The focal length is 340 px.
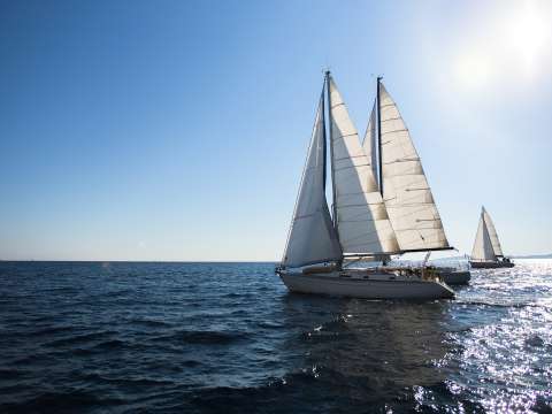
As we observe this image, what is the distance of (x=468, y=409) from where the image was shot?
7.94 metres

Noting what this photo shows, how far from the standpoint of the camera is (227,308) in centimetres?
2296

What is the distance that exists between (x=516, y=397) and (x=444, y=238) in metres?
24.3

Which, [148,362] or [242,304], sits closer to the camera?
[148,362]

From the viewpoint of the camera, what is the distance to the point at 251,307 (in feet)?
77.8

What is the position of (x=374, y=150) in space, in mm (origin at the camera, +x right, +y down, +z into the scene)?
(9626, -5565, 33450)

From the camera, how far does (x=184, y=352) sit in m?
12.3

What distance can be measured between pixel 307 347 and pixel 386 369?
3373 mm

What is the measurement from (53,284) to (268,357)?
39582 millimetres

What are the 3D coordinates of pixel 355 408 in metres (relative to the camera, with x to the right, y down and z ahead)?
(1.84, 4.65, 7.87)

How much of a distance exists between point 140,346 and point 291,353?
18.8 ft

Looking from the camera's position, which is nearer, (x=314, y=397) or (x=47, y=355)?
(x=314, y=397)

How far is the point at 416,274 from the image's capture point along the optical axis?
86.8 ft

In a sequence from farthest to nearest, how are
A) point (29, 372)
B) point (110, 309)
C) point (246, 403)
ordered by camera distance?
point (110, 309) > point (29, 372) > point (246, 403)

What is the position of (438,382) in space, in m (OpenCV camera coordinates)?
(4.55, 4.90, 9.58)

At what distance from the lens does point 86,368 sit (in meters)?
10.3

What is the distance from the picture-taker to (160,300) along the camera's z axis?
87.9 ft

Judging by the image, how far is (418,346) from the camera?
44.1 ft

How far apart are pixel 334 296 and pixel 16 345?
775 inches

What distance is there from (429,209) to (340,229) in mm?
9585

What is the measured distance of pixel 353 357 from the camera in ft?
39.0

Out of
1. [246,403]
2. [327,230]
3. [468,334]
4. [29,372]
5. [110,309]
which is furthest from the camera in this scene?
[327,230]

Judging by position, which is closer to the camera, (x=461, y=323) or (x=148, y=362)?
(x=148, y=362)
